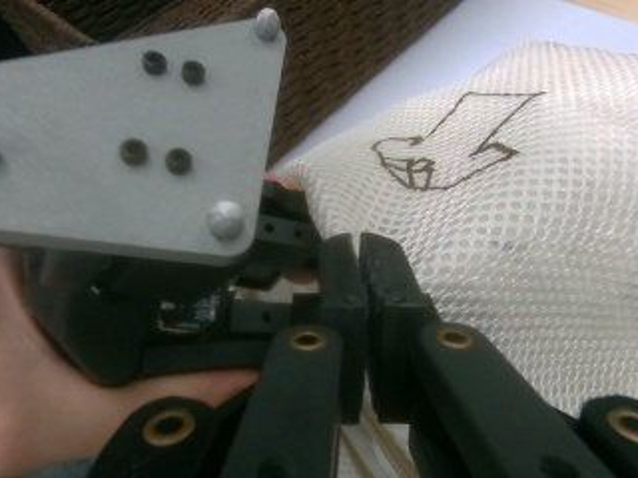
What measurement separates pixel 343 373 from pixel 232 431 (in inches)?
1.08

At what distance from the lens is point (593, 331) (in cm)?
15.6

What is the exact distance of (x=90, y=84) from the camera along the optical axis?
0.057 m

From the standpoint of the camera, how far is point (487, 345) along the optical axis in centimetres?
8.4

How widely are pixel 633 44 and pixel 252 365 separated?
1.300ft

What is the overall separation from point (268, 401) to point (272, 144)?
256mm

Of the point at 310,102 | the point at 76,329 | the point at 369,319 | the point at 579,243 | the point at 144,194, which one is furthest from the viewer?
the point at 310,102

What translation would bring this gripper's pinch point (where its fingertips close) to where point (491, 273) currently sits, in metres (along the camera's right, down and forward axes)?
(0.049, 0.005, 0.032)

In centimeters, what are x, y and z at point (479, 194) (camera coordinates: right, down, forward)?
(5.5, -1.6, 15.0)

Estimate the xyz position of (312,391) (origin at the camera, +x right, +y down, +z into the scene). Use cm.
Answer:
(-0.1, 2.6, 7.3)

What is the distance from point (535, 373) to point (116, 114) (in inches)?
6.08

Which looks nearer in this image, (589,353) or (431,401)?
(431,401)

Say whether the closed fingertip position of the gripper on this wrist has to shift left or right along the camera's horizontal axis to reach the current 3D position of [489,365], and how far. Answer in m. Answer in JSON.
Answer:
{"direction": "right", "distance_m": 0.023}

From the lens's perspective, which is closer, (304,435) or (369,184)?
(304,435)

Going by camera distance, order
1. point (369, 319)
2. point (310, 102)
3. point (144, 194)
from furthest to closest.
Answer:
point (310, 102), point (369, 319), point (144, 194)

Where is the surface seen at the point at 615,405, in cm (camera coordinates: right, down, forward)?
(4.9, 2.8, 7.2)

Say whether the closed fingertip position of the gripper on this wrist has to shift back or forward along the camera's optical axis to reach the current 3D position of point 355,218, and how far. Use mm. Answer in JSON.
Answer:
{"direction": "forward", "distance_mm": 47}

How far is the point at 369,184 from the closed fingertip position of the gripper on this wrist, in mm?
64

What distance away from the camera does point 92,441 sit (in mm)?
106

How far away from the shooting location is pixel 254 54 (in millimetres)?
72

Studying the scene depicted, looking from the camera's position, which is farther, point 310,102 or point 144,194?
point 310,102

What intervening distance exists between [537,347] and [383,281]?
0.082 metres

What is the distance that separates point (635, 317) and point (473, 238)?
0.231ft

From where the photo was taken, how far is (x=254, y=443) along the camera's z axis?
0.062 metres

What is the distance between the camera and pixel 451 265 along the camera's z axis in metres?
0.144

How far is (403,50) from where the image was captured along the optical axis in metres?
0.371

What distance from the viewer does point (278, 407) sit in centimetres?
6.9
